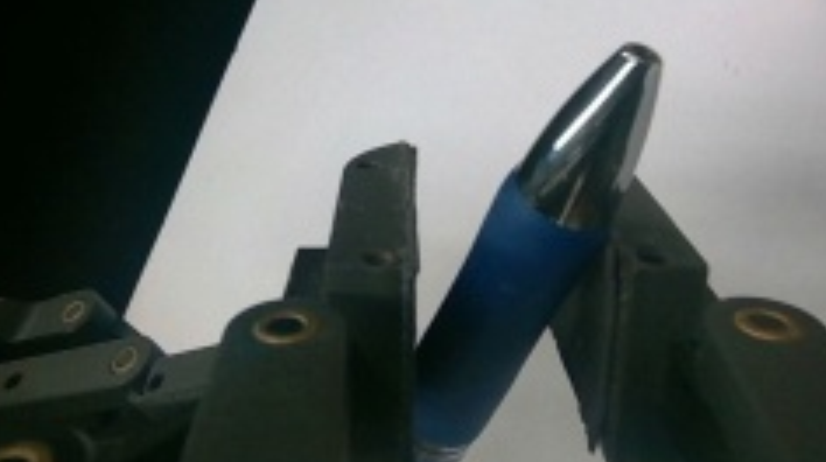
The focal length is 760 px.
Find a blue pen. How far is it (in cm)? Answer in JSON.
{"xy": [544, 229], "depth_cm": 7.8}
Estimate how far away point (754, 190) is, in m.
0.175
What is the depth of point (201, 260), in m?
0.429
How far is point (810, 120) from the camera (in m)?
0.170
